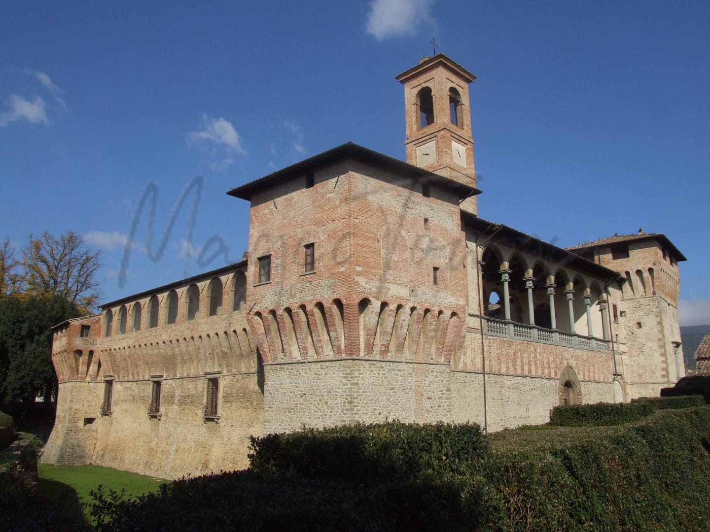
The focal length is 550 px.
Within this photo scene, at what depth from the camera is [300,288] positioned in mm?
15609

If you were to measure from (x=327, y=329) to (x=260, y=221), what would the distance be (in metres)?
4.72

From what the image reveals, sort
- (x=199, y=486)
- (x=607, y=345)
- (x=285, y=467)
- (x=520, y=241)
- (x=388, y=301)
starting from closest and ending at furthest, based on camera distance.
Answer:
1. (x=199, y=486)
2. (x=285, y=467)
3. (x=388, y=301)
4. (x=520, y=241)
5. (x=607, y=345)

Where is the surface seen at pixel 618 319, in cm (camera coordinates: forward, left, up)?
(3083, -1472, -302)

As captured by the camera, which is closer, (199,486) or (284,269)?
(199,486)

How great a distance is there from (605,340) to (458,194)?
48.5ft

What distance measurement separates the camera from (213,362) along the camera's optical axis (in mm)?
22375

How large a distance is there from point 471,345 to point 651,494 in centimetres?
747

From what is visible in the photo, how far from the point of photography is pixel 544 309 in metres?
29.2

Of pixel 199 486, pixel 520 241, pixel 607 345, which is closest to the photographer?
pixel 199 486

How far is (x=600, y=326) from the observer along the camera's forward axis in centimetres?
2978

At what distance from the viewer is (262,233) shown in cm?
1747

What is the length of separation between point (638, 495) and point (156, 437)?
1978cm

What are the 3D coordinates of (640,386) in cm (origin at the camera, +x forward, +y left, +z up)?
(3023, -1565, -661)

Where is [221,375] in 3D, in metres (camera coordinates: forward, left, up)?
(21.89, 5.30, -4.34)

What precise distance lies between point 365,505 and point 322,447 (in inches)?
134

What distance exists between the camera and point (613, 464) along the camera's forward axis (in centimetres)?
1215

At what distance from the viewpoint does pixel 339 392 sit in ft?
47.0

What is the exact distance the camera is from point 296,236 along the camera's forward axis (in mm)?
16266

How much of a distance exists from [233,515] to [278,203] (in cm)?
1186

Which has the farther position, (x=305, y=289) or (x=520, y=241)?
(x=520, y=241)

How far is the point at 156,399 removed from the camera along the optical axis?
2556 centimetres

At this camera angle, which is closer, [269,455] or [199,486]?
[199,486]
